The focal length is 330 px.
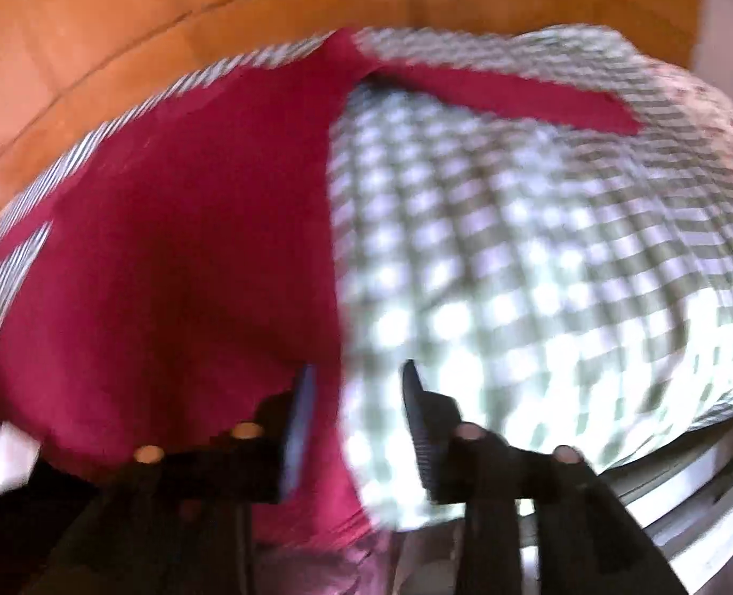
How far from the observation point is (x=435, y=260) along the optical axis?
0.534 feet

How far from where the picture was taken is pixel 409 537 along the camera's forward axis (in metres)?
0.117

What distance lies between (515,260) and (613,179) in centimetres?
14.2

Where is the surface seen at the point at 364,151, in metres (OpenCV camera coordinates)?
(0.000, -0.107, 0.224)

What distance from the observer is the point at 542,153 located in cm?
20.5

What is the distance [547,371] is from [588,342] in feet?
0.099

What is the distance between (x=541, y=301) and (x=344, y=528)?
139 millimetres

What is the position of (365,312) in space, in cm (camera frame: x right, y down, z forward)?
(0.0, 0.7, 15.4)

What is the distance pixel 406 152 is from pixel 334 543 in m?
0.243

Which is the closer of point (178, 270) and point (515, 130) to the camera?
point (178, 270)

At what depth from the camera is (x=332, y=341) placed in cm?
15.2

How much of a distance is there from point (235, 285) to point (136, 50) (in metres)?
0.626

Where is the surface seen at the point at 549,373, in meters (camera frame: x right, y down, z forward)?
(0.083, 0.034, 0.130)

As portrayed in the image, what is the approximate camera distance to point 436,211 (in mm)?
181

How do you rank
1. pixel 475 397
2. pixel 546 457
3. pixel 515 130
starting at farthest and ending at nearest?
pixel 515 130 → pixel 475 397 → pixel 546 457

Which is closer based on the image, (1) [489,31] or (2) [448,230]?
(2) [448,230]

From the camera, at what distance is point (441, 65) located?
0.965 ft

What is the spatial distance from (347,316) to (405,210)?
0.241 ft

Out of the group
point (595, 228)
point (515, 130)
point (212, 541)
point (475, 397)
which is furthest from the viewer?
point (515, 130)

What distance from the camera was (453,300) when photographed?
0.491ft

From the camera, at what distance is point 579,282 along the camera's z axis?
14.8 centimetres

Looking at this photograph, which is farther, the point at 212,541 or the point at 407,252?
the point at 407,252

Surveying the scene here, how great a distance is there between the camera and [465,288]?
151mm
